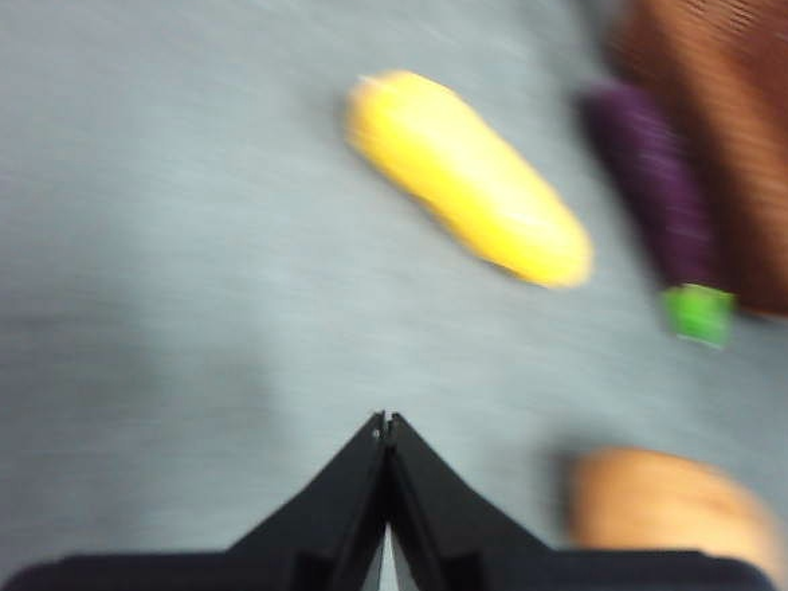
(1) Sideways move to line up with the yellow oblong vegetable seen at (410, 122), please. (in centimeters) Number only. Use signs: + is right.
Solution: +1.1
(2) How much approach distance remains between the fingertips and the yellow oblong vegetable (centimeters)? Number only.
Solution: 17.8
(3) on the wrist cam picture how far up or down is the yellow oblong vegetable from where the fingers aim
(in centimeters) Number only. Count up as positive.
Solution: +5.5
